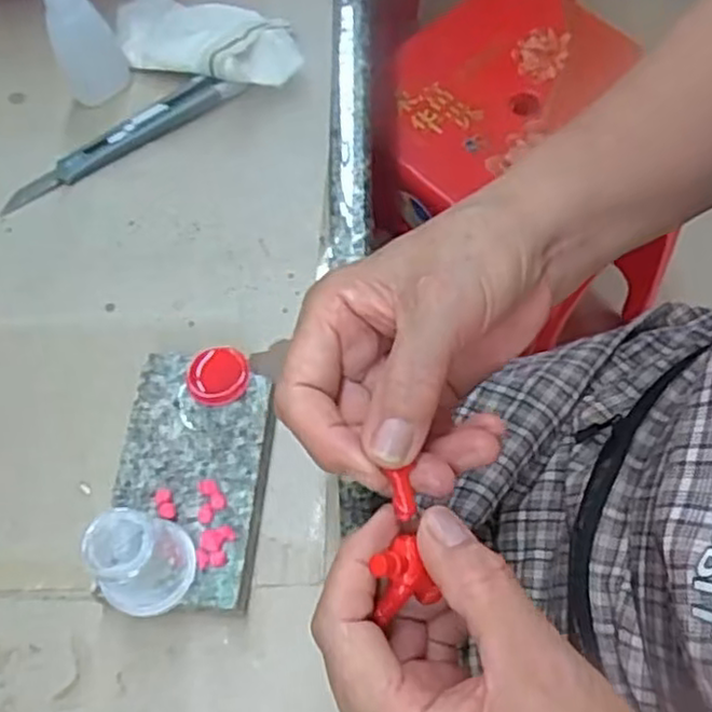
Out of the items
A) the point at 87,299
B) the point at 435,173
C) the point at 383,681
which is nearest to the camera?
the point at 383,681

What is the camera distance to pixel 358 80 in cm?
44.8

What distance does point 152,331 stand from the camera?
0.37 metres

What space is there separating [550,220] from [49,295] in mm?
250

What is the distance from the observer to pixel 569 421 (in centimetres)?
43.8

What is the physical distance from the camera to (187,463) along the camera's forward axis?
0.32 metres

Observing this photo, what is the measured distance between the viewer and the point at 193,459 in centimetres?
31.6

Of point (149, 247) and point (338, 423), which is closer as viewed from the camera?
point (338, 423)

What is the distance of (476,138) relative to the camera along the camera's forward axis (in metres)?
0.74

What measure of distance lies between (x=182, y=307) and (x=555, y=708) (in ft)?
0.84

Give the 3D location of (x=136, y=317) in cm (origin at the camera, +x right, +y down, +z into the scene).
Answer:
(-10.7, -1.7, 37.1)

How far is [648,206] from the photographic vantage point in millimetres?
308

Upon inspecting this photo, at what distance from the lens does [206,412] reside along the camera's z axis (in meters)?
0.33

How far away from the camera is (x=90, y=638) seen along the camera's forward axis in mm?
300

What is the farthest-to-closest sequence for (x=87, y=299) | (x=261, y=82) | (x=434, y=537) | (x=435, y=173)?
1. (x=435, y=173)
2. (x=261, y=82)
3. (x=87, y=299)
4. (x=434, y=537)

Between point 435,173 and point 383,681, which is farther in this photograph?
point 435,173

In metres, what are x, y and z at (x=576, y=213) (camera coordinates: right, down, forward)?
(0.084, -0.053, 0.285)

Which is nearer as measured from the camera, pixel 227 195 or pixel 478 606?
pixel 478 606

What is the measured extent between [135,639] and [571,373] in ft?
0.95

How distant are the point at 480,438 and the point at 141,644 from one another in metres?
0.17

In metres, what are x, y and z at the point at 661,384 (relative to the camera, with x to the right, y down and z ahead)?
(0.160, 0.016, 0.381)

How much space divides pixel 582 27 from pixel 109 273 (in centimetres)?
62.8

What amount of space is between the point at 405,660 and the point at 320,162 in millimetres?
274
